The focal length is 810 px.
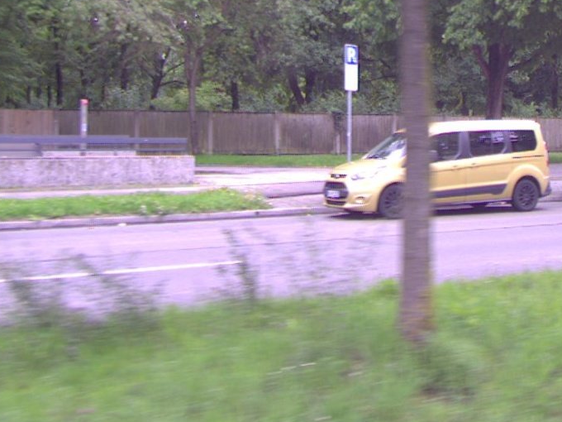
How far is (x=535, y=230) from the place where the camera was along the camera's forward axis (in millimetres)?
11228

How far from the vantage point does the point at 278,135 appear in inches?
1441

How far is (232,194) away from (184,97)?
19962 mm

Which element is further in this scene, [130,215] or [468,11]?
[468,11]

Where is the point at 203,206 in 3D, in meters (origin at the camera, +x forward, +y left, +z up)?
(15.80, 1.42, 0.11)

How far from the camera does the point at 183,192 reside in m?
16.1

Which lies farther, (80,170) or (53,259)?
(80,170)

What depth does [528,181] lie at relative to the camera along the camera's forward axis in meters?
16.2

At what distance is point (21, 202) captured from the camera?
15.0 m

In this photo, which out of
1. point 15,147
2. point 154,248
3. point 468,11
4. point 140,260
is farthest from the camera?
point 468,11

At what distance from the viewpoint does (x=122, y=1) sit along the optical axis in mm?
24128

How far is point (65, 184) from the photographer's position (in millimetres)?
17271

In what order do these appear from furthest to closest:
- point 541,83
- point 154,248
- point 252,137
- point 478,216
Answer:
point 541,83 → point 252,137 → point 478,216 → point 154,248

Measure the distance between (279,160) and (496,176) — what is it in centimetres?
1146

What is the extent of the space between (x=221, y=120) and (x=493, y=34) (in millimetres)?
13179

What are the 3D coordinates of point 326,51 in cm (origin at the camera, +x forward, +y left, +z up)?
(3937, -227, 748)

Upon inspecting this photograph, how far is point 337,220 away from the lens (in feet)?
44.0

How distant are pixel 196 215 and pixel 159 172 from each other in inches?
192

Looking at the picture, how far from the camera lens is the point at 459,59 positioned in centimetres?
4666

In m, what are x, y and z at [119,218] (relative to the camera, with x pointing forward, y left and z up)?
(14.71, 2.75, -0.09)

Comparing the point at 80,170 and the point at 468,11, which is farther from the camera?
the point at 468,11

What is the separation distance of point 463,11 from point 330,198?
1073 centimetres

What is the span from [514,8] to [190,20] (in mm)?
11449
